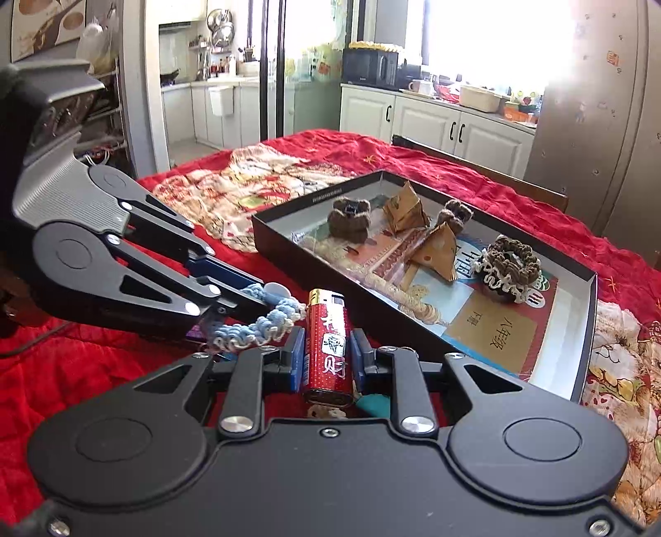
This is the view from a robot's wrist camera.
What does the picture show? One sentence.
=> A black gripper holds a red battery over a red quilted cloth, with a second gripper at the left, a shallow black-edged tray of small items ahead, and a kitchen in the background.
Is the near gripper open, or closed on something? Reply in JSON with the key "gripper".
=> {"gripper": "closed on something"}
For this image, determine the depth of the black box located at (288,244). I need it in centimeters.
=> Roughly 26.6 centimeters
From the camera, how far is the spot at (253,188) in centimeters?
=> Roughly 44.6 centimeters
